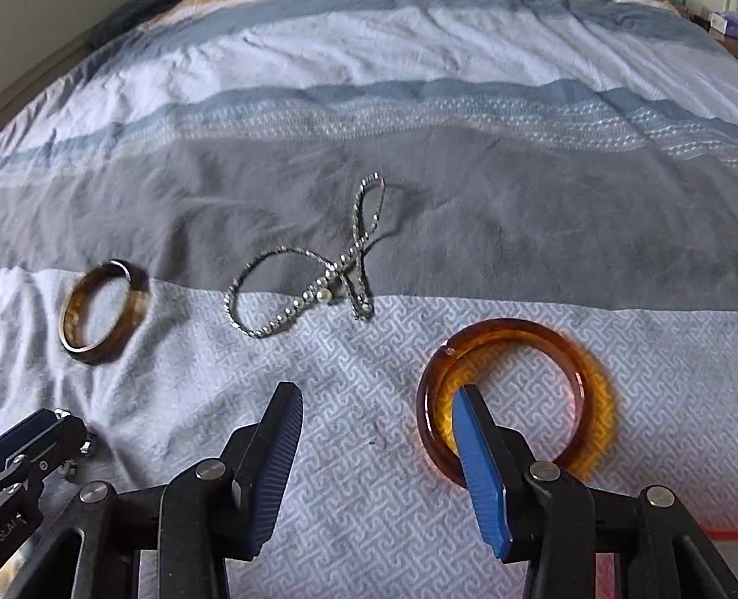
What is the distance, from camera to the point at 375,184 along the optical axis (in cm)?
24.9

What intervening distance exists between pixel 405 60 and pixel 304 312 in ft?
1.062

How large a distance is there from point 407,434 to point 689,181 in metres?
0.256

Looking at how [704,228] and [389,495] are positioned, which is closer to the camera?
[389,495]

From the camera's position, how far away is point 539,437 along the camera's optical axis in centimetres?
14.4

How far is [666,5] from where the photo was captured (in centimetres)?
60.0

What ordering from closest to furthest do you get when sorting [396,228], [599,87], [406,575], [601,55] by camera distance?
[406,575]
[396,228]
[599,87]
[601,55]

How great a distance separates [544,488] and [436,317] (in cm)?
11.9

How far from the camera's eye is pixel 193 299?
21.9 centimetres

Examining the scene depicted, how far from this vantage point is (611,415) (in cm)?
14.1

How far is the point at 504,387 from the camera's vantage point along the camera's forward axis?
0.160 metres

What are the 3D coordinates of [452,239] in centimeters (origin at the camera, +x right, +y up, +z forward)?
(4.4, 3.2, 21.0)

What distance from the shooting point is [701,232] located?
18.1 cm

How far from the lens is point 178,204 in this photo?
26.7cm

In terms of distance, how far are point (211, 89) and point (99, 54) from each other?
831 millimetres

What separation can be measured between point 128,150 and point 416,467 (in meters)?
0.414

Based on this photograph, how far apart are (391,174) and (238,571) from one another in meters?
0.237

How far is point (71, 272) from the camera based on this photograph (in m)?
0.251

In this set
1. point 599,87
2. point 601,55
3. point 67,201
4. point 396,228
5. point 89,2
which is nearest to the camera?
point 396,228

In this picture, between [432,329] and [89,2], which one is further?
[89,2]

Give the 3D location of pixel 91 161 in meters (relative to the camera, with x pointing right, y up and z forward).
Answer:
(-0.332, 0.161, 0.376)

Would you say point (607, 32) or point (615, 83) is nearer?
point (615, 83)

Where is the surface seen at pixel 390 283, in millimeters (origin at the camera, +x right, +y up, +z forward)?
(11, 8, 201)
